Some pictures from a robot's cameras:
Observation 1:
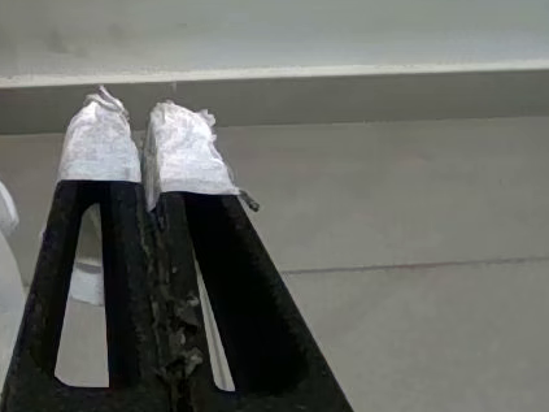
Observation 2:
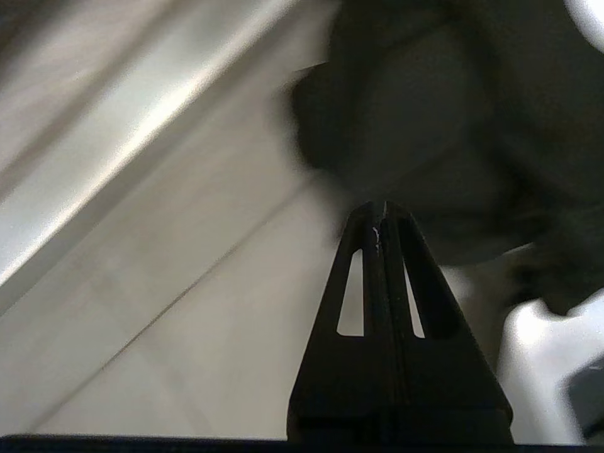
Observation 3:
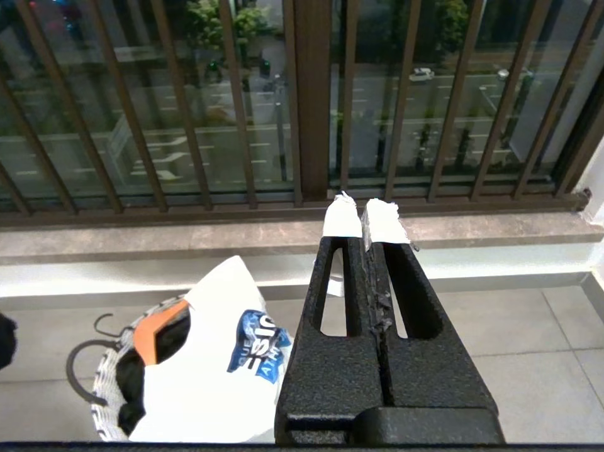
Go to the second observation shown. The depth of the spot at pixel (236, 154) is 31 in.
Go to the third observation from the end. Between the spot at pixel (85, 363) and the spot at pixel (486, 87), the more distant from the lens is the spot at pixel (486, 87).
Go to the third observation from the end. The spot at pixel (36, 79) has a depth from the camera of 37 in.
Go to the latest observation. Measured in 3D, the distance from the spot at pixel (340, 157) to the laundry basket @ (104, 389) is 29 in.
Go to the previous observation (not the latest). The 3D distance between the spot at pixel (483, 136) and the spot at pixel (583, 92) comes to 4 in.
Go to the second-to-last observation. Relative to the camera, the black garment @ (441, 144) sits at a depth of 15 in.
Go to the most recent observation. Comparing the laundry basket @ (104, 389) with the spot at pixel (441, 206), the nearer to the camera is the laundry basket @ (104, 389).
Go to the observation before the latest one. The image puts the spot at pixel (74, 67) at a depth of 23 in.
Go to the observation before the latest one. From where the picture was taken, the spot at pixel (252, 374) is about 31 in away.
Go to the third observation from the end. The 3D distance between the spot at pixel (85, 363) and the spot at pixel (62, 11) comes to 15 in.
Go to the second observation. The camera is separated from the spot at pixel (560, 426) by 16 in.
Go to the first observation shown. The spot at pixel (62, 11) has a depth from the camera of 35 in.
